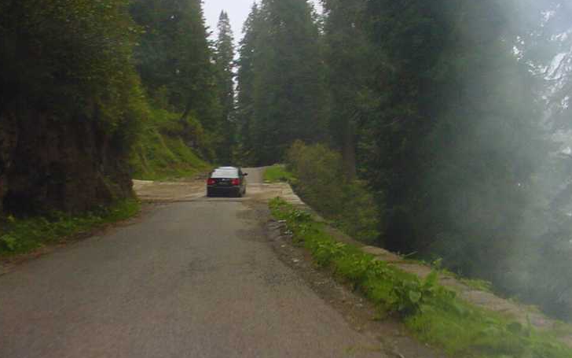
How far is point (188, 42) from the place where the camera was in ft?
167

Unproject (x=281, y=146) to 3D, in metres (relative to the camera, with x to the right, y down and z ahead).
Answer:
(-0.41, -3.07, 55.61)

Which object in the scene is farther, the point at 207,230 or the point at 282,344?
the point at 207,230

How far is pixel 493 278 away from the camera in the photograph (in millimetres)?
14277

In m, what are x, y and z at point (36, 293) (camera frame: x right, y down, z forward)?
(-3.43, 1.57, 8.05)

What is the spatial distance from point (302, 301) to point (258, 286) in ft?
3.40

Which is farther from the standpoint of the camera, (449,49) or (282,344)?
(449,49)

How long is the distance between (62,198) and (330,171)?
16.2 metres

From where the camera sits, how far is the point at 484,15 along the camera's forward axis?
613 inches

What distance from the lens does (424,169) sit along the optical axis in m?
16.8

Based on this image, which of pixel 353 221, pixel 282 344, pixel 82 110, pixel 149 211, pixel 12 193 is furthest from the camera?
pixel 353 221

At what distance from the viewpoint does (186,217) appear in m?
18.6

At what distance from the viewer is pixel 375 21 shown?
1803 centimetres

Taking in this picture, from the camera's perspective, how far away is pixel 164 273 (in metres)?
9.43

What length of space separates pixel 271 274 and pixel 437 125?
8.32 m

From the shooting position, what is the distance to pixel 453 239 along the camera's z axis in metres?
15.3

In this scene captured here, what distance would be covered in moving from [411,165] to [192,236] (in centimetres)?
733

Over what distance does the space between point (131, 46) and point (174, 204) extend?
9095 millimetres

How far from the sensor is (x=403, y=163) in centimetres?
1799

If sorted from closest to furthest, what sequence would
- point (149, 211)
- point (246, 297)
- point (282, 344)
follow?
point (282, 344) → point (246, 297) → point (149, 211)

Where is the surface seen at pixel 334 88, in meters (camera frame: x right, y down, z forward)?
(3.03, -5.65, 36.48)

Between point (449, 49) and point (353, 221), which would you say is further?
point (353, 221)

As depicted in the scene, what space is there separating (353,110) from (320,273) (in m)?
18.8
